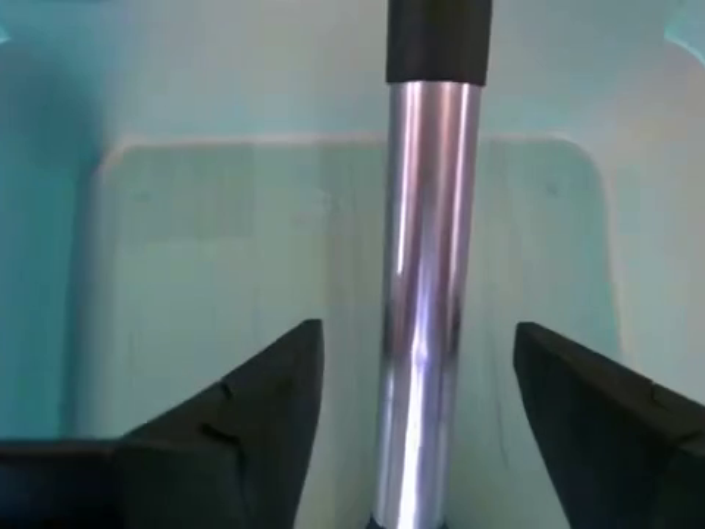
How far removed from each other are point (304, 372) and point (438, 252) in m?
0.035

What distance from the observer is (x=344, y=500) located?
138 millimetres

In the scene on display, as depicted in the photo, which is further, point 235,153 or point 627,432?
point 235,153

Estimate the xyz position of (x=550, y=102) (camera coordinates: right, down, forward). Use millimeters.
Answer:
(67, -55, 158)

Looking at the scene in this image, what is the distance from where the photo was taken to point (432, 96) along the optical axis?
0.286 feet

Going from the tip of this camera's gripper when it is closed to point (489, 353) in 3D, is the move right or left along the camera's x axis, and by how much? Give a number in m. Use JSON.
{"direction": "right", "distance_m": 0.025}

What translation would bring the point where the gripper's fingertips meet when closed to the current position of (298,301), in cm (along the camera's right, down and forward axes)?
(-3.3, -0.6, 4.0)

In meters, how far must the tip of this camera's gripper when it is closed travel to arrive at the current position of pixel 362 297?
0.043

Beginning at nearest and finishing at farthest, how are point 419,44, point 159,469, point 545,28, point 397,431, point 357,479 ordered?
point 159,469 < point 419,44 < point 397,431 < point 357,479 < point 545,28

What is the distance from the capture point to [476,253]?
0.491 feet

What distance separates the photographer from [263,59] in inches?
6.44

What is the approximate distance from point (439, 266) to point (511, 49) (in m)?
0.107

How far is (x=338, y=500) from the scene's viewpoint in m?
0.138

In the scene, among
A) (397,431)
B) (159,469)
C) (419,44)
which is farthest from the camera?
(397,431)

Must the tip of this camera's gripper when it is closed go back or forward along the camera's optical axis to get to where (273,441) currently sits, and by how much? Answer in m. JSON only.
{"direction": "back", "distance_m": 0.038}

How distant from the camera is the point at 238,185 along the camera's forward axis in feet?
0.512

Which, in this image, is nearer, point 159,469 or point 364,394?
point 159,469

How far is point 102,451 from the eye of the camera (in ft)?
0.117

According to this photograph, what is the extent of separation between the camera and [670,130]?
0.156m

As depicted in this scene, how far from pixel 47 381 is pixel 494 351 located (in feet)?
0.426

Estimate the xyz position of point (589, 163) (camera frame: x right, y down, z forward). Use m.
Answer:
(0.079, -0.034, 0.154)

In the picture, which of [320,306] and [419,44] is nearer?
[419,44]

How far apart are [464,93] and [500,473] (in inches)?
4.29

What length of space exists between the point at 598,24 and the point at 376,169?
3.79 inches

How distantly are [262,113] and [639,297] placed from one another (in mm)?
136

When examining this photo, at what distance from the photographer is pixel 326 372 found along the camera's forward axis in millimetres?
144

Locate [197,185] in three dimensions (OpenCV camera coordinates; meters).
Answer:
(-0.050, -0.025, 0.157)
